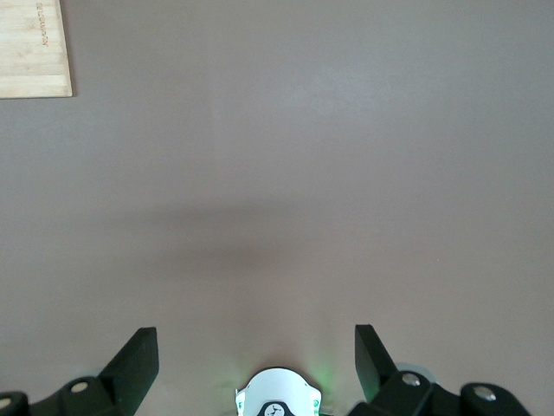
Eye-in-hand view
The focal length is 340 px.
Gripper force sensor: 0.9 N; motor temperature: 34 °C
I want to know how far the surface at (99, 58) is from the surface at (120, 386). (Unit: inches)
25.9
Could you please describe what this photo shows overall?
The photo shows a mostly empty, smooth grey surface. Part of a light wooden board with small reddish markings is at the top left. Black gripper fingers and a white rounded device with a green glow appear along the bottom edge.
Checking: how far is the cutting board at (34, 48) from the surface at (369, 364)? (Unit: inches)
30.0
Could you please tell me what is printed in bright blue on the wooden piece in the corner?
The markings are reddish, not blue.
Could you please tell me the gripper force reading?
The gripper force reading is 0.9 N.
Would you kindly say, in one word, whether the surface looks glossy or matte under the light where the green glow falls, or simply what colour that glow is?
Green
